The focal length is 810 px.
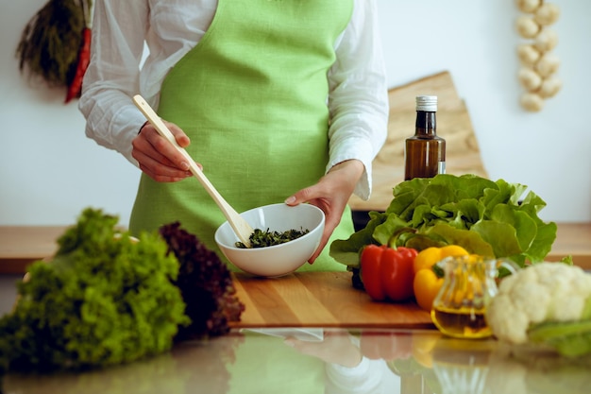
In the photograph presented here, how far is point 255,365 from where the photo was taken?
2.66 ft

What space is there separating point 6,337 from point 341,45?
0.97 metres

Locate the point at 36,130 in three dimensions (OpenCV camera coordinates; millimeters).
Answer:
(-827, -211, 2582)

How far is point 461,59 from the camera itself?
8.88 feet

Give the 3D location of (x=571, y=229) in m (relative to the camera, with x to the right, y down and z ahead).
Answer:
(0.90, 0.10, 2.64)

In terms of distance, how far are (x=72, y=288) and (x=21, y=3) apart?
6.68 ft

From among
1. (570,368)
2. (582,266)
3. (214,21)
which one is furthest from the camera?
(582,266)

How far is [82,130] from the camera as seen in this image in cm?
258

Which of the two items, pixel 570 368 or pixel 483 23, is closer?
pixel 570 368

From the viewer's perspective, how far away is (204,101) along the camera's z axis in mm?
1435

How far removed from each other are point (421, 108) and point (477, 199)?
0.58 feet

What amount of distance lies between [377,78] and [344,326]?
71 cm

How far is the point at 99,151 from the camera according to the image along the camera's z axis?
2.61 metres

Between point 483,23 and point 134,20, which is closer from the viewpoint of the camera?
point 134,20

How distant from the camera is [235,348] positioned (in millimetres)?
867

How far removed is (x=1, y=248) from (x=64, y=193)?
41cm

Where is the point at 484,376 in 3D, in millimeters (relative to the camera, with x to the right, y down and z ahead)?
(182, 172, 778)

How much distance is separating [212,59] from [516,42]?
1.58 m

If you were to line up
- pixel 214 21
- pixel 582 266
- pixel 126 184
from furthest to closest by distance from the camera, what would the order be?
pixel 126 184 → pixel 582 266 → pixel 214 21

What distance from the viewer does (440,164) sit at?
128cm

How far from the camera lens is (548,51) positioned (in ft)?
8.81

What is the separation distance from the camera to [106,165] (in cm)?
262
